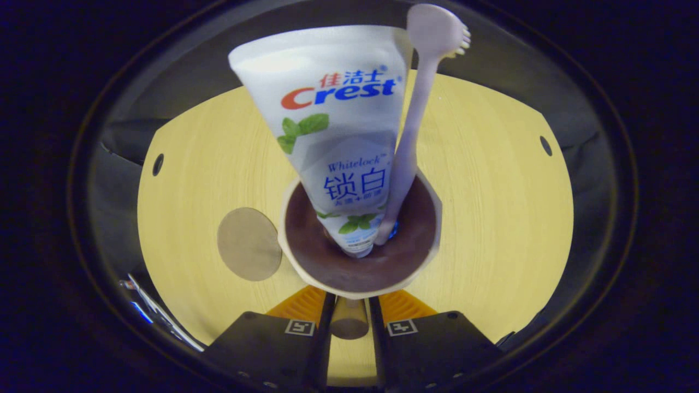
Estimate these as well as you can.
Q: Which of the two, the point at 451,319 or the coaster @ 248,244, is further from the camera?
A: the coaster @ 248,244
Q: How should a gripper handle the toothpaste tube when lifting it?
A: Grip it gently but securely, so that it doesn't slip and the soft tube isn't squeezed hard.
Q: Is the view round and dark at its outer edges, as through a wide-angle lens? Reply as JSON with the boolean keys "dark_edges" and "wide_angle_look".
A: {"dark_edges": true, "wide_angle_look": true}
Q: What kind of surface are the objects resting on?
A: They are on a pale, yellowish table with a wood-grain look.
